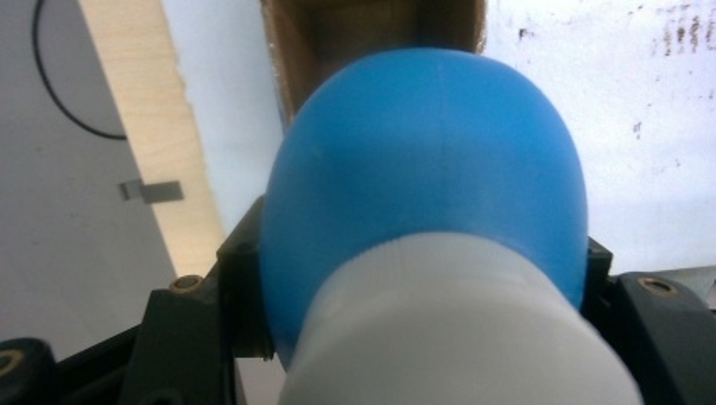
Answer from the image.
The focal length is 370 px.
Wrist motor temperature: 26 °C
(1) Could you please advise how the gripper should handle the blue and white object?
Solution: Grip it firmly without squeezing hard
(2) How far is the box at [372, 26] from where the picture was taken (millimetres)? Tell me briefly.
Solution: It's roughly 311 millimetres from the lens.
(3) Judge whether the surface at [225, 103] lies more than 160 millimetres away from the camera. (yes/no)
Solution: yes
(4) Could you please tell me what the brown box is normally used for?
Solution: Holding or storing things
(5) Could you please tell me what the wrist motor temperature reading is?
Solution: 26 °C
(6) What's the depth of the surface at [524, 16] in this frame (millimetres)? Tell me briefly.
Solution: The depth is 310 millimetres.
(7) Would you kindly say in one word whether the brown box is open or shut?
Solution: Open
